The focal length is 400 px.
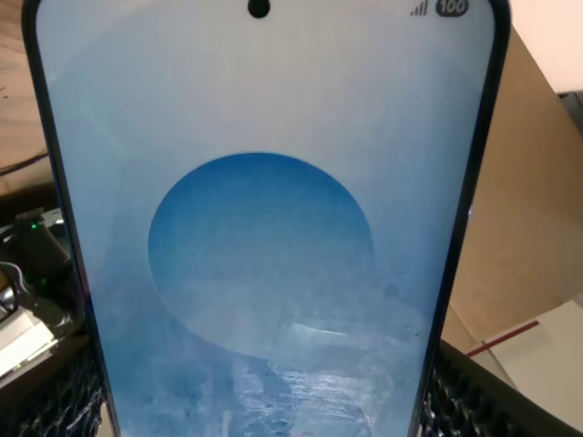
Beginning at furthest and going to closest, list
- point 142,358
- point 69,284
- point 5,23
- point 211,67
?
1. point 69,284
2. point 5,23
3. point 142,358
4. point 211,67

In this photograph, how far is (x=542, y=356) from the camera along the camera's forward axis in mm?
2556

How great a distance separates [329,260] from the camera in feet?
0.257

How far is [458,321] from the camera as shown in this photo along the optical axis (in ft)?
3.088

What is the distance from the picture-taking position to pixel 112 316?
0.083m

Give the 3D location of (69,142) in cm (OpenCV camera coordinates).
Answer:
(-4.1, -1.4, 6.9)

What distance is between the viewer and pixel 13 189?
1.267 feet

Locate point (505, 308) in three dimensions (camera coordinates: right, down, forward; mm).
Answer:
(484, 205, 921)

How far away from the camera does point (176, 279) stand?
7.9 centimetres

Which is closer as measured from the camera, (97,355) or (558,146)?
(97,355)

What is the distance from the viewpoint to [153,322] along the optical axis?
8.3cm

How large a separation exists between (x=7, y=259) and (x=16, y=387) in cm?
44.6

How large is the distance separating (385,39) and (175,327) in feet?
0.225

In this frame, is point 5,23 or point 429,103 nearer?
point 429,103

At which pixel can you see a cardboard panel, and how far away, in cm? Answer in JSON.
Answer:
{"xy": [555, 182], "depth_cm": 86.1}

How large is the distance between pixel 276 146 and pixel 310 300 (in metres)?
0.032

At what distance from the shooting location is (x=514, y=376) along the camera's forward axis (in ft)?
8.509

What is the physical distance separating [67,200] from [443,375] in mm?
83
